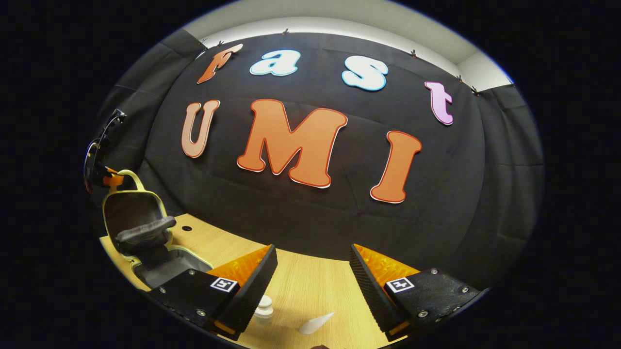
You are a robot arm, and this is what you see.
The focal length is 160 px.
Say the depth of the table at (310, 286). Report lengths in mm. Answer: approx. 401 mm
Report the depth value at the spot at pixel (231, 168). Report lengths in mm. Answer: approx. 512 mm
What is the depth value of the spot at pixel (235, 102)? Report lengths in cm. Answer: approx. 47.0 cm
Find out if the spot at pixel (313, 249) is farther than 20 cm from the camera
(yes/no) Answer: yes
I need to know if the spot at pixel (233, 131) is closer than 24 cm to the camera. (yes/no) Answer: no
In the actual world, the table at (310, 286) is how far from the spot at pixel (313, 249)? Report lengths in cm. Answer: approx. 18.9 cm
